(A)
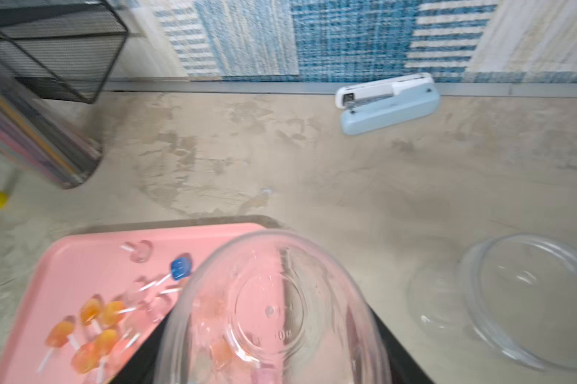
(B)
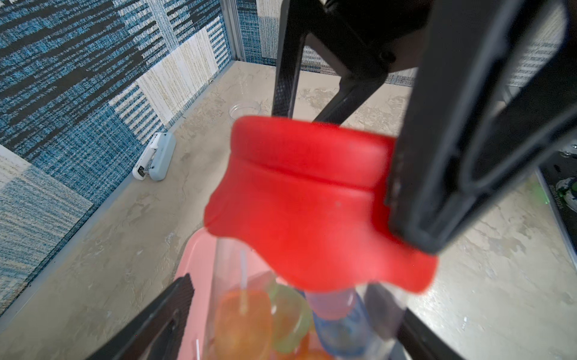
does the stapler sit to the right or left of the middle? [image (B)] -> Left
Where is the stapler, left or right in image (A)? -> Right
